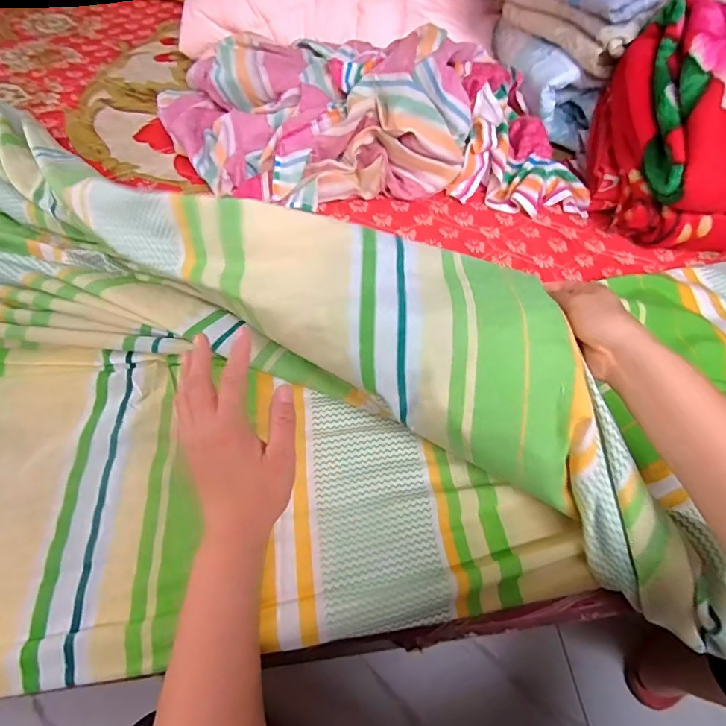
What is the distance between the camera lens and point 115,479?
1.524ft

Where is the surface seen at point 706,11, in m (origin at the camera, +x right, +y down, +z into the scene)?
(0.459, -0.470, 0.620)

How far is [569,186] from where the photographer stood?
759 millimetres

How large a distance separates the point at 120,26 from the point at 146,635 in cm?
123.4

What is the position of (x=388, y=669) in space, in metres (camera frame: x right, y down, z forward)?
(0.041, 0.492, 0.744)

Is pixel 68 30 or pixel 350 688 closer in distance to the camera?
pixel 350 688

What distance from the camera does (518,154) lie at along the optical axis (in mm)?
749

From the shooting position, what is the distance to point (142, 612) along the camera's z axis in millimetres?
398

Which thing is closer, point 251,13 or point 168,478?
point 168,478

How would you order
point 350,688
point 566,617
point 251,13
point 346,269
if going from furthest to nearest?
point 251,13, point 350,688, point 566,617, point 346,269

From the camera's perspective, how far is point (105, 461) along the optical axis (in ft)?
1.551

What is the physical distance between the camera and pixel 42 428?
0.488 meters

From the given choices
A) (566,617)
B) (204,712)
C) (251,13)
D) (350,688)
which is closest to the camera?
(204,712)

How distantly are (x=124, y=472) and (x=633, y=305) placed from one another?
626 millimetres

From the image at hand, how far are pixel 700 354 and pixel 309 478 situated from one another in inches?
20.01

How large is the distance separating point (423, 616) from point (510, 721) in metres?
0.480

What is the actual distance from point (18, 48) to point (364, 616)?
122.7 centimetres

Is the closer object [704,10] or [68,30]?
[704,10]

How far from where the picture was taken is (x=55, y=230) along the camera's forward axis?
1.971ft

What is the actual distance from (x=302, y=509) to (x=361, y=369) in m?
0.162

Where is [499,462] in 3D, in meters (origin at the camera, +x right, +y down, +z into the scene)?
(0.120, 0.088, 0.408)

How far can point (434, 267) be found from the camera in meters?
0.420

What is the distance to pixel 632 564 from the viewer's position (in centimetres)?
41.0
